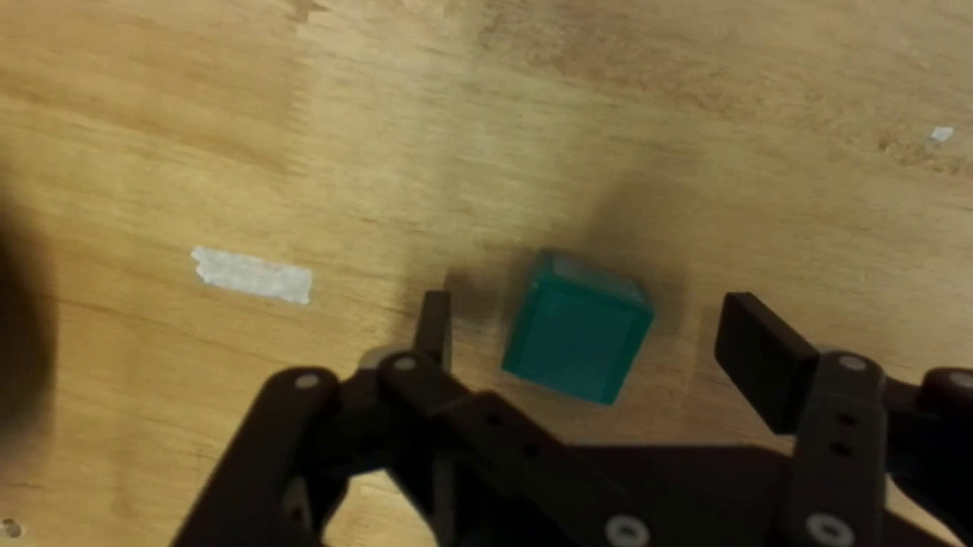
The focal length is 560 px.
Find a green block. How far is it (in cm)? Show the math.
Location: (578, 343)
Opposite edges: (554, 390), (602, 270)
Size in pixels = sqrt((602 - 554)^2 + (390 - 270)^2) = 129 px
Actual size ≈ 3.8 cm
Depth = focal length * actual size / size in pixels = 560 * 3.8 / 129 = 16.5 cm
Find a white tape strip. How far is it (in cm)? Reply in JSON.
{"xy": [255, 274], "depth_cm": 18.6}
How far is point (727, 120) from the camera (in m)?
0.15
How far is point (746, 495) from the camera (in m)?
0.09
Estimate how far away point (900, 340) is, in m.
0.17
